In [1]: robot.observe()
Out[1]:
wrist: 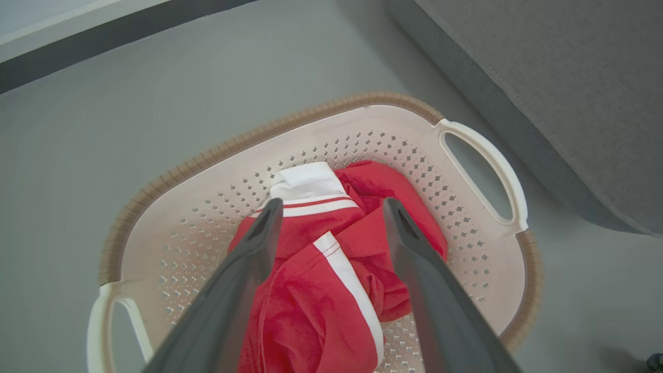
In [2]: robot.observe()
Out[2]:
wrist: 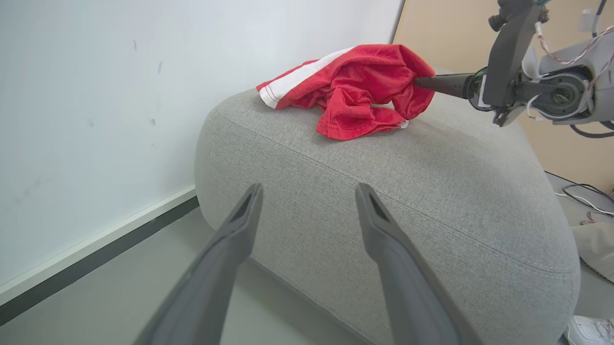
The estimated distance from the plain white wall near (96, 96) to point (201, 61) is 19.1 cm.
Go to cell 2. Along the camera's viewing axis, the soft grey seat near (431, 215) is 24.7 cm out.
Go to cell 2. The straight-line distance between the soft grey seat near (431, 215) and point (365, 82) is 19.1 cm.
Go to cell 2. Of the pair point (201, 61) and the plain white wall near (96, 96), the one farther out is point (201, 61).
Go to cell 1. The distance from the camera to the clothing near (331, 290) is 21.8 cm.
